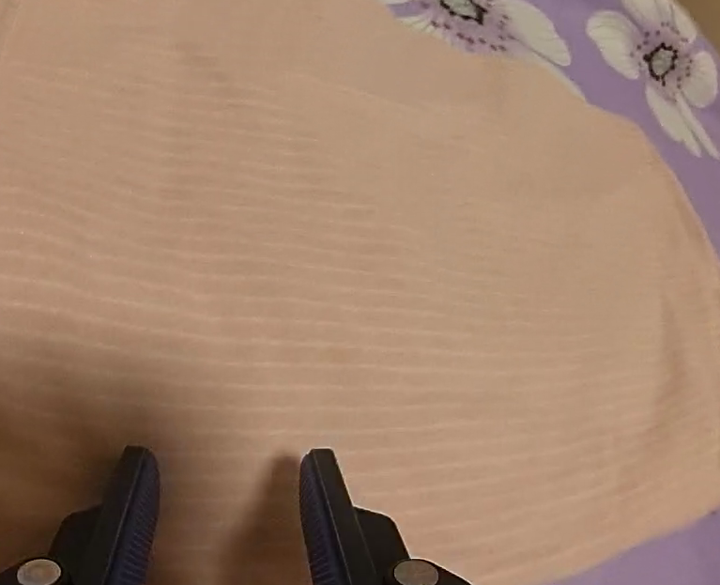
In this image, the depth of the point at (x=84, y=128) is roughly 14.2 centimetres.
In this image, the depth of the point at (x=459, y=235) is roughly 20.5 centimetres.
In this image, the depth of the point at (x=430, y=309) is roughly 18.0 centimetres.
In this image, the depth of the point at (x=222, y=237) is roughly 15.1 centimetres.
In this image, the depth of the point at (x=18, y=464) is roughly 9.6 centimetres.
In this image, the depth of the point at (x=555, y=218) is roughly 24.4 centimetres.
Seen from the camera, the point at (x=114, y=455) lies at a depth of 11.0 centimetres.
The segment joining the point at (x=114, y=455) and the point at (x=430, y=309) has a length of 10.5 centimetres.
